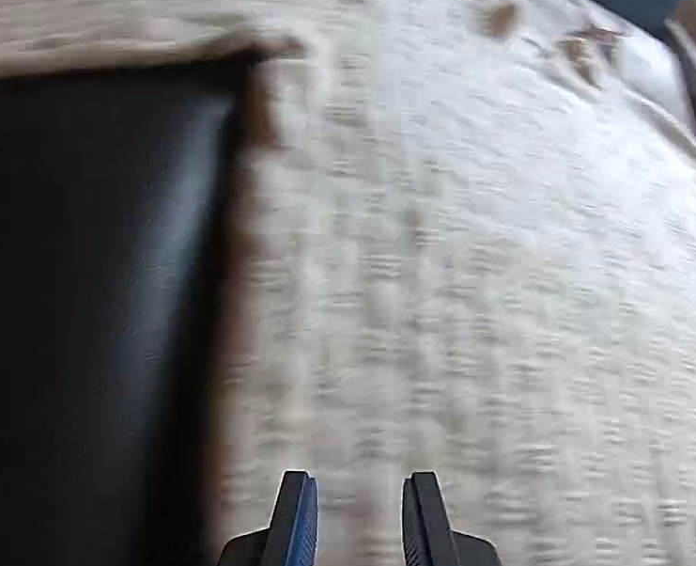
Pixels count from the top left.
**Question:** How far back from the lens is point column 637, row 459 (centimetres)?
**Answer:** About 22.6 cm.

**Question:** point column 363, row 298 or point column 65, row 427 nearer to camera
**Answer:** Point column 65, row 427.

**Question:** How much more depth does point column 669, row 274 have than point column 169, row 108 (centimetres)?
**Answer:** About 8.1 cm.

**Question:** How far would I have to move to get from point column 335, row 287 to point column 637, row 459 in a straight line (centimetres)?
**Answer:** About 15.4 cm.

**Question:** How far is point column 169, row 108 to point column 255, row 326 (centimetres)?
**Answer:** About 12.2 cm.

